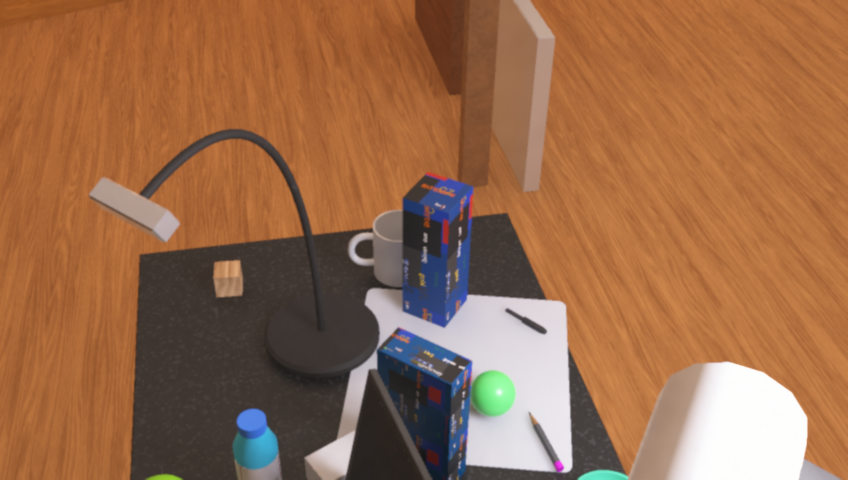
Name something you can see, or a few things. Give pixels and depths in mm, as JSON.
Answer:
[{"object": "box", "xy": [436, 248], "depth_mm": 1226}]

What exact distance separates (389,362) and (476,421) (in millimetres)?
212

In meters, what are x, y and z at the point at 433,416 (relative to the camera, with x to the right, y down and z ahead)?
(0.010, 0.188, 1.021)

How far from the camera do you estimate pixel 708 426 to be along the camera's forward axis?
0.636 meters

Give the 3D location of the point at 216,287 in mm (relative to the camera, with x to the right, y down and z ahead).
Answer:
(-290, 66, 1337)

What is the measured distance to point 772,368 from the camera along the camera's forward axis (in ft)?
8.000

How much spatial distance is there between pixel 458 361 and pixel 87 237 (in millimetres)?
2092

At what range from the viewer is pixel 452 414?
1008mm

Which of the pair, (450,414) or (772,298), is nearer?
(450,414)

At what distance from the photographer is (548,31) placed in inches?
107.30

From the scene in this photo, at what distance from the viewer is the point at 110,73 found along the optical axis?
11.796ft

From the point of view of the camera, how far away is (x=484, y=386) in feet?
3.774

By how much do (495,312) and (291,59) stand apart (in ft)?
8.453

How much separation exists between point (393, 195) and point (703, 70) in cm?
144.2

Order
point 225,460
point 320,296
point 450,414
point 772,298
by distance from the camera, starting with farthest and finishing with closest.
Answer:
point 772,298
point 320,296
point 225,460
point 450,414

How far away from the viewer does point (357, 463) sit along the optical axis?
1015 millimetres

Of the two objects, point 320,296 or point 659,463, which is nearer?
point 659,463

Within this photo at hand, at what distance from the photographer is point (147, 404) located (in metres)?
1.190
